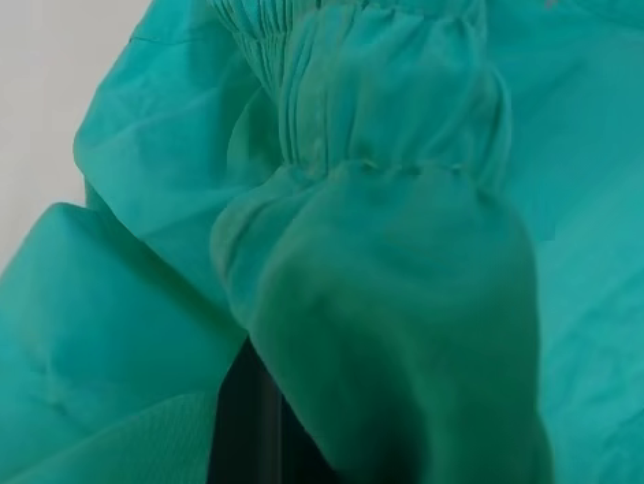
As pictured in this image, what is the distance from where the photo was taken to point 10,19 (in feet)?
0.916

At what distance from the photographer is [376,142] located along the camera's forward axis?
7.3cm

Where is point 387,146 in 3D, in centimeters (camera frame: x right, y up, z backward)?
(0.9, 1.3, -7.3)

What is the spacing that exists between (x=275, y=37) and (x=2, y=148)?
0.674 feet

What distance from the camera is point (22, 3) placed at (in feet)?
0.933

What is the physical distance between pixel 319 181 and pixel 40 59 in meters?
0.254

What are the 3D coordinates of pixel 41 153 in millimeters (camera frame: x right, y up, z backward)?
(-128, 40, -238)

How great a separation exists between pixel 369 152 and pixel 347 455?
0.039 meters

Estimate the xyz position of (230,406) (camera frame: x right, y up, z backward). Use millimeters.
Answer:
(-11, -20, -66)

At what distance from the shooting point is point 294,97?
80 millimetres

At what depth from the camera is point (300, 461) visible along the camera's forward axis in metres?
0.063

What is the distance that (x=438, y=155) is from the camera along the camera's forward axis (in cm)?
7.3

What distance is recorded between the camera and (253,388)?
67mm

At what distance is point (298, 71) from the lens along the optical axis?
8.1cm

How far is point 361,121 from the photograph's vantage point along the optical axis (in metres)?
0.073

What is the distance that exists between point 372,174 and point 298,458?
0.118 feet
